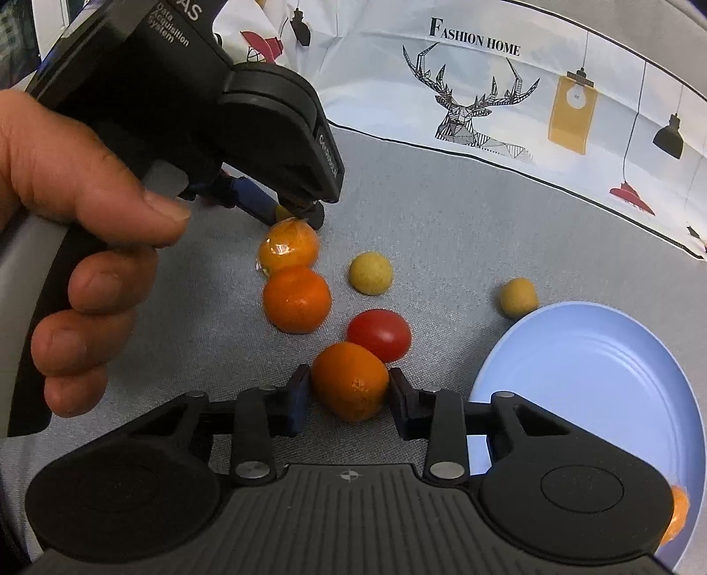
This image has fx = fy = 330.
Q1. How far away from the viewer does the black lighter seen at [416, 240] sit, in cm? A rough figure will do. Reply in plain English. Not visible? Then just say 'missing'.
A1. missing

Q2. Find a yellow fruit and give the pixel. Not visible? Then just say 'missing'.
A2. [370, 278]

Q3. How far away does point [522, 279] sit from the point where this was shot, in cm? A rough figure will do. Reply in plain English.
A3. I'd estimate 20 centimeters.

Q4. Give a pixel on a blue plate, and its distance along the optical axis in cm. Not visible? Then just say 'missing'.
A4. [619, 362], 16 centimeters

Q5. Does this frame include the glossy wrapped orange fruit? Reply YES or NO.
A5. YES

